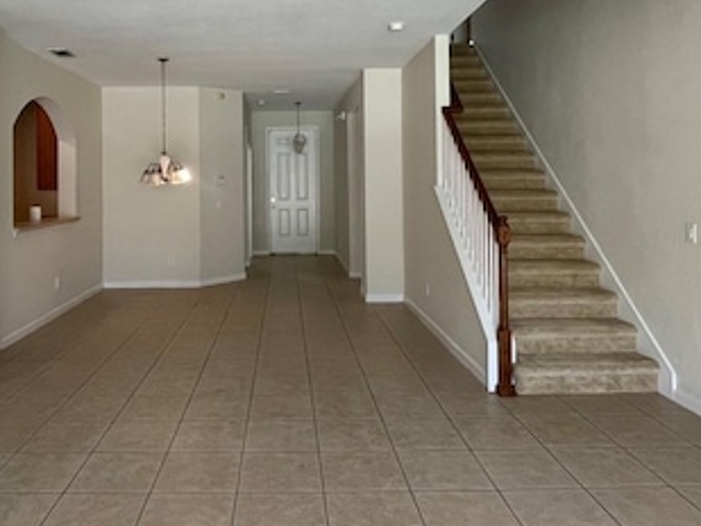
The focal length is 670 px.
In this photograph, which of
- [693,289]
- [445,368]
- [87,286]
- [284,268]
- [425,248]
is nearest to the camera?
[693,289]

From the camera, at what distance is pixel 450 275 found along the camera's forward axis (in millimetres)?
5670

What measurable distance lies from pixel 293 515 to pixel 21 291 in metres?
4.22

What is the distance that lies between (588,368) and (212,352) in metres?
2.81

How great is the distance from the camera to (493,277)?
15.5 feet

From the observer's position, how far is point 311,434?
380cm

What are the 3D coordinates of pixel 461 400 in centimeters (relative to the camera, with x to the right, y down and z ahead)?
(68, 83, 444)

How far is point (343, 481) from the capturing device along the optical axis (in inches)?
127

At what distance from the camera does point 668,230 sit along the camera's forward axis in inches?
171

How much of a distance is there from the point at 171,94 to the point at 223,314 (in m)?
3.17

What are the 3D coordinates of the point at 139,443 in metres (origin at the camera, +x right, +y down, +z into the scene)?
(-1.14, 0.94, 3.61)

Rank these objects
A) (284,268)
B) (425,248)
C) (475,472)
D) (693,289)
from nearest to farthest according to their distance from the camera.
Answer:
(475,472), (693,289), (425,248), (284,268)

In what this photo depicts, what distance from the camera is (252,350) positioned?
5.60 meters

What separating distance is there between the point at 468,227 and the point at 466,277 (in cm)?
40

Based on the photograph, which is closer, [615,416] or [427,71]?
[615,416]

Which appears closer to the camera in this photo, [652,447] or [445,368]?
[652,447]

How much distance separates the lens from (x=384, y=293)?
7790 millimetres

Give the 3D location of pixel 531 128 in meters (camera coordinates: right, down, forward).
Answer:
(1.74, -1.34, 6.55)

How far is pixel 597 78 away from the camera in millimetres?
5036

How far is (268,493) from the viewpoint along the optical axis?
10.2 ft

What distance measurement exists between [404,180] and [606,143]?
274 centimetres

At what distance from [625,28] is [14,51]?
5027 millimetres
